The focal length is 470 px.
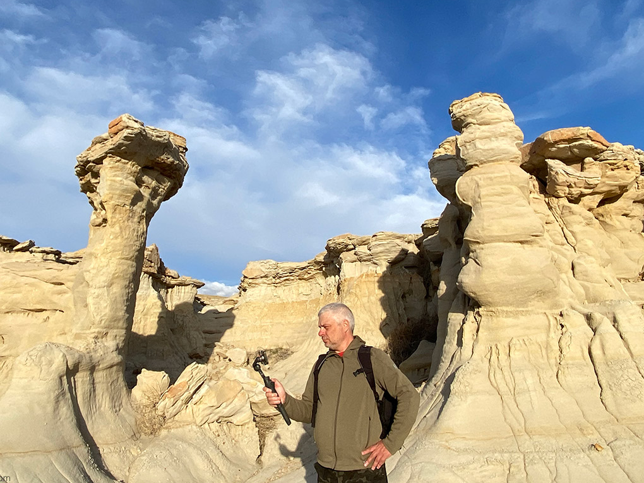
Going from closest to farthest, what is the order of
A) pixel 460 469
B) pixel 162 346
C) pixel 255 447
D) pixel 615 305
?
1. pixel 460 469
2. pixel 615 305
3. pixel 255 447
4. pixel 162 346

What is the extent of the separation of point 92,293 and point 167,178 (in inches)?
105

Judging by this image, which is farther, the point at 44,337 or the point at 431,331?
the point at 431,331

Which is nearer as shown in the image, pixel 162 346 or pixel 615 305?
pixel 615 305

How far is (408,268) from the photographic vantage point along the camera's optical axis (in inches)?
615

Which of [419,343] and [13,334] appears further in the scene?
[419,343]

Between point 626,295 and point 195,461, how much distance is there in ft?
24.9

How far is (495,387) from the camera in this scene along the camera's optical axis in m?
6.50

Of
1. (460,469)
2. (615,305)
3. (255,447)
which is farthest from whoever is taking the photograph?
(255,447)

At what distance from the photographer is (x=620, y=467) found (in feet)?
17.4

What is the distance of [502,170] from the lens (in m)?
7.50

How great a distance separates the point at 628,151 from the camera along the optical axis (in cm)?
1016

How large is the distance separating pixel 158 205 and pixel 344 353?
291 inches

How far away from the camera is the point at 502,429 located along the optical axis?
6.04m

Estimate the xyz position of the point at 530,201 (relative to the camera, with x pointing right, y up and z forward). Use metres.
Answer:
(4.03, 0.77, 9.15)

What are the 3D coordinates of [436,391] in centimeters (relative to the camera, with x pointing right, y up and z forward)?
(172, -226, 711)

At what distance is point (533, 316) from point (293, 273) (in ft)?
45.8

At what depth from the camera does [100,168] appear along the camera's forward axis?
8434 millimetres

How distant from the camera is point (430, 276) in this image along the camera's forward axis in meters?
14.8

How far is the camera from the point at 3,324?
8.29 meters

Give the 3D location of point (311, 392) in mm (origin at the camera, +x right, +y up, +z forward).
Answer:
(-67, -949, 2946)

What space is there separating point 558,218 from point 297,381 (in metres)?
8.22

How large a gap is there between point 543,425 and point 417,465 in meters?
1.67
